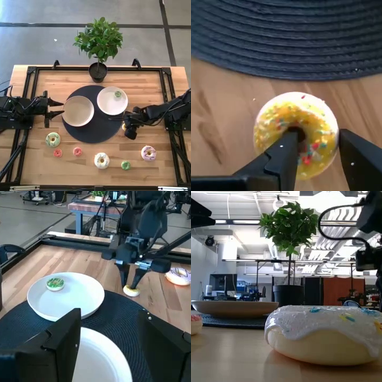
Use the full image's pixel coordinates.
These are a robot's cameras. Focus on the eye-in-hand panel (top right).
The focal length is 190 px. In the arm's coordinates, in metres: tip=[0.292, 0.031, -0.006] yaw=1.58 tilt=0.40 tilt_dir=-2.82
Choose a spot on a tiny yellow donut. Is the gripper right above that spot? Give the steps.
Tiny yellow donut: at (282, 120)
Spot straight below the gripper: (321, 136)
Gap right in the image ~ -0.019 m
Gap up in the image ~ 0.010 m
Image right, in the arm's axes = (cos(yaw), sin(yaw)) = (cos(1.58), sin(1.58)) = (-0.009, 1.000)
Image up, in the arm's axes = (-sin(yaw), cos(yaw)) = (-1.000, -0.009)
Move = gap right * image right + gap up * image up = -0.019 * (-0.009, 1.000) + 0.010 * (-1.000, -0.009) = (-0.010, -0.019) m
Target = tip + move = (0.292, 0.031) + (-0.010, -0.019) = (0.282, 0.012) m
Length of the move = sqrt((-0.010)**2 + (-0.019)**2) = 0.021 m
Lined up (within 0.02 m)? 0.021 >= 0.02, so no
